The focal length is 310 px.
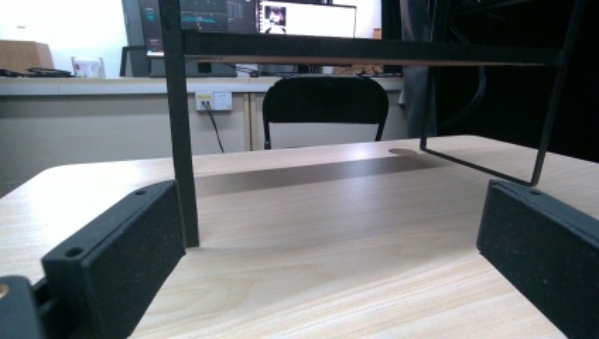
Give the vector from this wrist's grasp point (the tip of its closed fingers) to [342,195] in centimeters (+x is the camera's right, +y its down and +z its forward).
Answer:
(4.6, 2.5, 28.4)

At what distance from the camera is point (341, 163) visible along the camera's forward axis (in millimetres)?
542

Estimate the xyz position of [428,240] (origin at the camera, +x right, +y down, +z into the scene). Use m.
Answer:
(0.121, 0.066, 0.287)

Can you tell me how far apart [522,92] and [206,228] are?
4.780 ft

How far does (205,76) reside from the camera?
5.182 feet

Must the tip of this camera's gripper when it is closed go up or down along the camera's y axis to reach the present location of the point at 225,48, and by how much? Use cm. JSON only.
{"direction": "up", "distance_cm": 10.1}

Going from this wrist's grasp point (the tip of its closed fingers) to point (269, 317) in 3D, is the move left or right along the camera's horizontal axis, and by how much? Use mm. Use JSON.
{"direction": "left", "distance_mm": 29}

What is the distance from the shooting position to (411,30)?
145.7 cm

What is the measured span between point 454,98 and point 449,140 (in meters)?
0.950

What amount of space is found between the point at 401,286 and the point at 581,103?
125.5 cm

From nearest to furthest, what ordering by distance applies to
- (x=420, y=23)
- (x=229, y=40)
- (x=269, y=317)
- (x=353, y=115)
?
1. (x=269, y=317)
2. (x=229, y=40)
3. (x=353, y=115)
4. (x=420, y=23)

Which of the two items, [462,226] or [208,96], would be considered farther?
[208,96]

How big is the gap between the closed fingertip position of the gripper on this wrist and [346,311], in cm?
12.3

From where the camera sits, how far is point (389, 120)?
175.3 cm

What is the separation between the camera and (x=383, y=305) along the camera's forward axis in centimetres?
20.4

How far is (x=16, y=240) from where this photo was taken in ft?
0.935

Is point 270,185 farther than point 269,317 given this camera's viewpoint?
Yes

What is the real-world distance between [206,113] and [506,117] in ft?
4.503

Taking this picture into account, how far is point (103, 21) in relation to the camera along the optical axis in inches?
105.35

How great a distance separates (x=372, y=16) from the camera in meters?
2.750

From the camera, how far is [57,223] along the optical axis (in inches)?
12.43

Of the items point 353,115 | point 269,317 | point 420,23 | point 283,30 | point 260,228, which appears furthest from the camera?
point 283,30

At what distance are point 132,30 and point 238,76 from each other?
95.7 centimetres

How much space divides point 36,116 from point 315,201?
1409mm

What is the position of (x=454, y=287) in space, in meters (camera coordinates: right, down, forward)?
(0.112, 0.085, 0.222)

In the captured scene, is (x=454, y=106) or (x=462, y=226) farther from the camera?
(x=454, y=106)

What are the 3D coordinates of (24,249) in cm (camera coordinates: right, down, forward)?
(-24.4, 7.0, 27.1)
